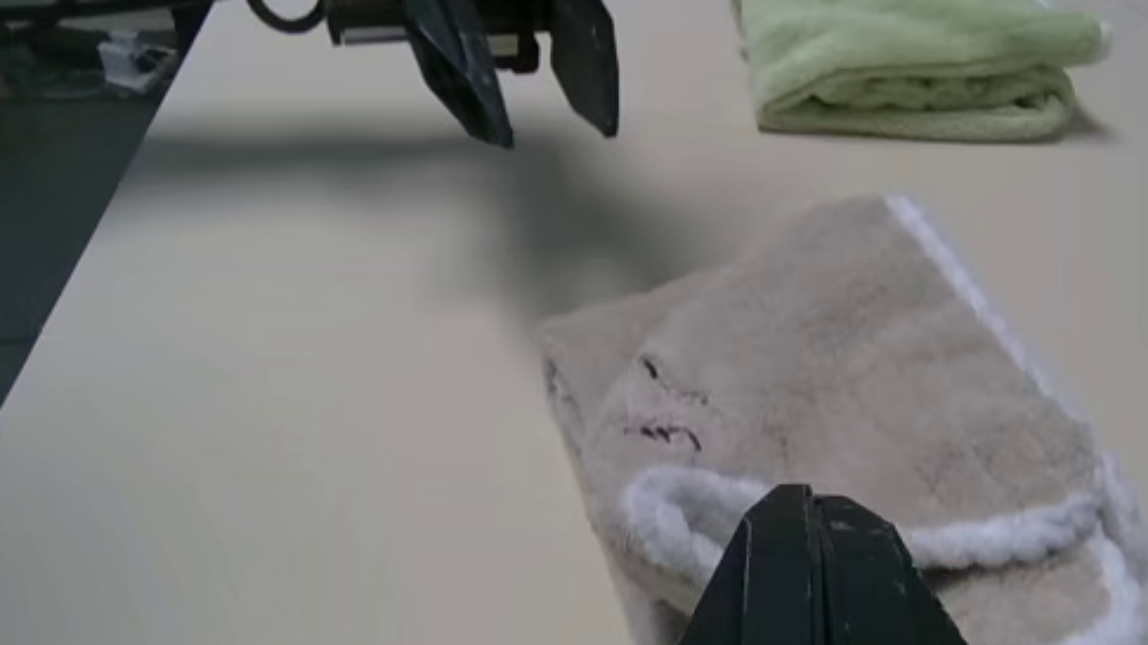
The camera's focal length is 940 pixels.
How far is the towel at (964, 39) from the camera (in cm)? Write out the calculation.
Actual span ~ 17.9 cm
Endpoints: (740, 27), (1103, 47)
Span in the image = sqrt((1103 - 740)**2 + (47 - 27)**2) = 364 px
Depth = focal length * actual span / span in the image = 940 * 17.9 / 364 = 46.2 cm
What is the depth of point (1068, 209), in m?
0.391
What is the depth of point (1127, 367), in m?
0.315
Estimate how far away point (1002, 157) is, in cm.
42.2
